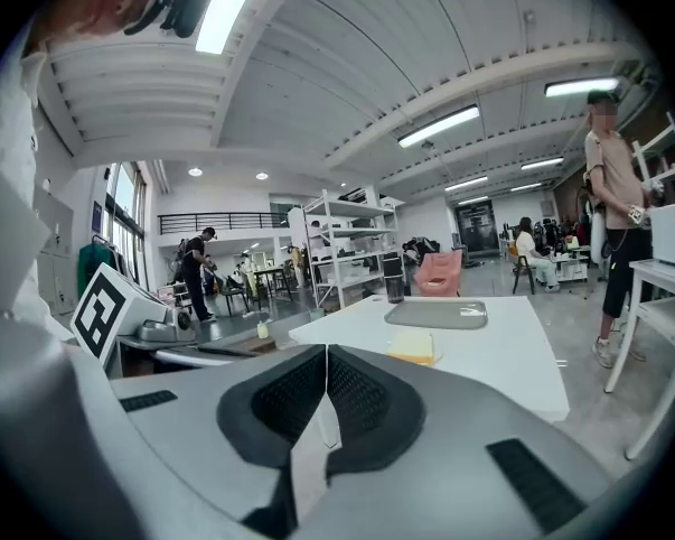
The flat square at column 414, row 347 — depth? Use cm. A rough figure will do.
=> 37
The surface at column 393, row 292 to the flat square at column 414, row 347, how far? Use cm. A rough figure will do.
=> 46
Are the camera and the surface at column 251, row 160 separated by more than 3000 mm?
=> Nope
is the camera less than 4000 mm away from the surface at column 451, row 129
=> Yep
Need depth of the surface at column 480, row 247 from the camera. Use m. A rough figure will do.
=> 5.17
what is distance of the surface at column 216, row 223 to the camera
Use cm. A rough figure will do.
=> 626
